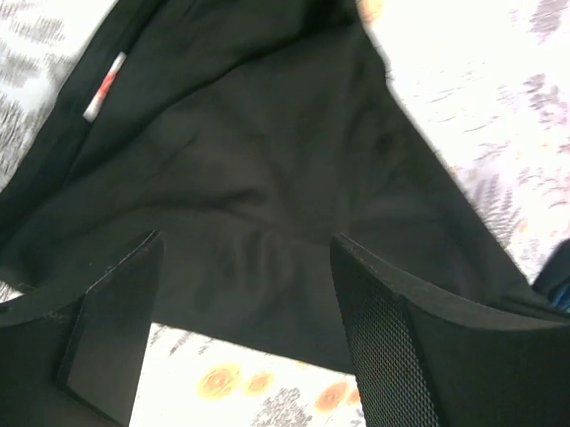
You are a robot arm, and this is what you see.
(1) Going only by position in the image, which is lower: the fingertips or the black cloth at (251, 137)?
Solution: the fingertips
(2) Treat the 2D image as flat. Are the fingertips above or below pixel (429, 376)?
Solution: above
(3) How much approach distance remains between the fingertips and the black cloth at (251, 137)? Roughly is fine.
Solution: 0.07 meters
